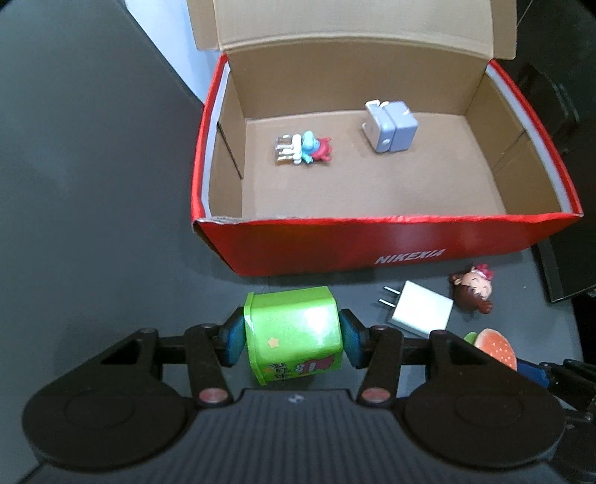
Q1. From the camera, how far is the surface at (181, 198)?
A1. About 22.8 cm.

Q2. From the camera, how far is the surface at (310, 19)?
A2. About 20.4 cm.

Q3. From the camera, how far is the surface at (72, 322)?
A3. About 10.5 cm.

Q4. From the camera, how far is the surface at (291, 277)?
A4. About 26.5 cm.

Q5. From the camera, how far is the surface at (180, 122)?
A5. About 23.9 cm.

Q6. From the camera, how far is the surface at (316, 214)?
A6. About 28.1 cm.

